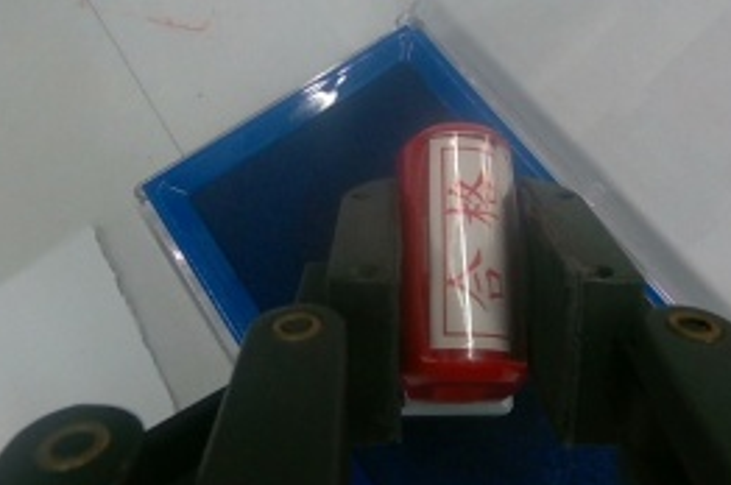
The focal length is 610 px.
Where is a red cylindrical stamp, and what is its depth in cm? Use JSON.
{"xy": [464, 366], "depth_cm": 8.2}
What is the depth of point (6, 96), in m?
0.176
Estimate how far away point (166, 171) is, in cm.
14.9
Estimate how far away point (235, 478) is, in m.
0.049
